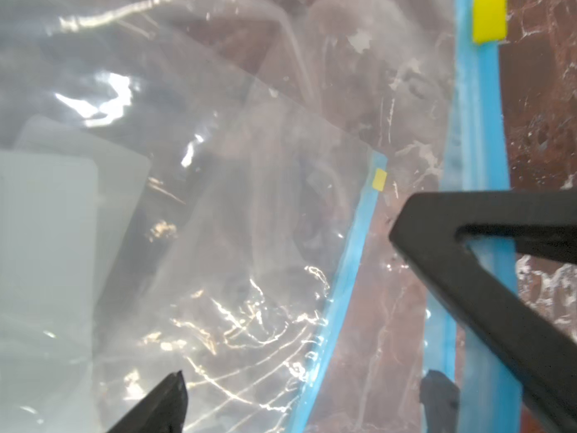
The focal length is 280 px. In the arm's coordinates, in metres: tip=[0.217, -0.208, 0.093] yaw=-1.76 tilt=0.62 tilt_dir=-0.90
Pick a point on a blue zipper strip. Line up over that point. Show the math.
Blue zipper strip: pixel (334, 313)
Spot straight below the gripper: (247, 314)
Error right in the picture ≈ 0.063 m
Error up in the picture ≈ -0.007 m
Picture right, in the arm's axes = (cos(yaw), sin(yaw)) = (cos(-1.76), sin(-1.76)) = (-0.188, -0.982)
Picture up, in the arm's axes = (-sin(yaw), cos(yaw)) = (0.982, -0.188)
Move = error right × picture right + error up × picture up = 0.063 × (-0.188, -0.982) + (-0.007) × (0.982, -0.188) = (-0.019, -0.061) m
New position = tip + move = (0.217, -0.208) + (-0.019, -0.061) = (0.198, -0.269) m
Length of the move = √((-0.019)² + (-0.061)²) = 0.064 m
Lined up already (within 0.02 m)? 0.064 ≥ 0.02, so no
